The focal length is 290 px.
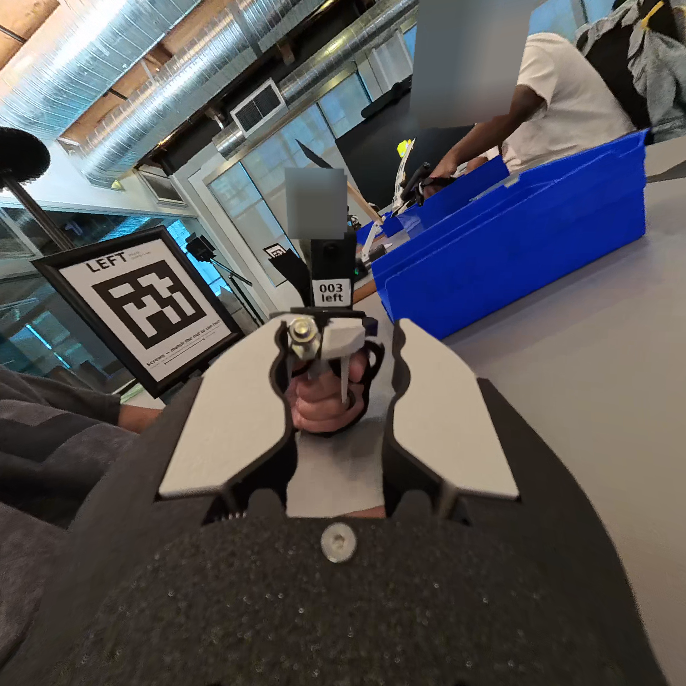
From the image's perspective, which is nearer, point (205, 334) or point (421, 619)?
point (421, 619)

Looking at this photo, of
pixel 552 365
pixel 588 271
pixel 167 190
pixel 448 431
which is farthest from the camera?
pixel 167 190

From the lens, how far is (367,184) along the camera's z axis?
3.615 m

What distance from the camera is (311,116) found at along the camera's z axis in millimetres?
4392

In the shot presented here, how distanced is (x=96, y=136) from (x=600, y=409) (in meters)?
4.250

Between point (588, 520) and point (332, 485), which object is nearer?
point (588, 520)

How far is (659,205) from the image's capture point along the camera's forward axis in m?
0.353

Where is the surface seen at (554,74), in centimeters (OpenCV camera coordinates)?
(66.6, -84.3, 90.5)

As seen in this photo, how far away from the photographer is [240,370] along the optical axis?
0.094 m

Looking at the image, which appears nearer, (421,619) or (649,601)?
(421,619)

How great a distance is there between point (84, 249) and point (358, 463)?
65.2 cm

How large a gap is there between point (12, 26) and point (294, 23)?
2.164m

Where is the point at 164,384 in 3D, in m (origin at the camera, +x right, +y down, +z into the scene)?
(-0.366, 0.085, 0.591)

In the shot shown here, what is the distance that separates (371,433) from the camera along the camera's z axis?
280 millimetres

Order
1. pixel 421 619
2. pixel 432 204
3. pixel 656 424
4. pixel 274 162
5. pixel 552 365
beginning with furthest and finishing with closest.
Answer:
pixel 274 162 → pixel 432 204 → pixel 552 365 → pixel 656 424 → pixel 421 619

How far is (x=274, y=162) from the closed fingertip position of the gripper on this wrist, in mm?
5475

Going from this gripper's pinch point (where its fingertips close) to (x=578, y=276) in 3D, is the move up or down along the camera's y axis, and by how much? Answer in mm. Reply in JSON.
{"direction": "up", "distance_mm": 64}

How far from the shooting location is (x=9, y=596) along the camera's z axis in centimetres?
16.8

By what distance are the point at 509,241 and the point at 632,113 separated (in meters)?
1.243

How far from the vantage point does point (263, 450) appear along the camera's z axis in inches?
2.70

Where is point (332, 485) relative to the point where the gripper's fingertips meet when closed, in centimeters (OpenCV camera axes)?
(-0.9, 13.2, 10.5)

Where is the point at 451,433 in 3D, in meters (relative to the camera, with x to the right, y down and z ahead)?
(0.027, 0.023, 0.073)

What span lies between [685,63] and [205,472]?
5.017 feet

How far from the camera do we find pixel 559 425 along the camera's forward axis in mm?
184

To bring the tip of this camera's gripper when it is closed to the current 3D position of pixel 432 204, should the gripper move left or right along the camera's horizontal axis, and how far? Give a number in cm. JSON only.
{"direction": "right", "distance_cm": 26.7}

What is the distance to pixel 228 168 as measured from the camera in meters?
4.562

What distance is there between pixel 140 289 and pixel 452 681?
72.9 centimetres
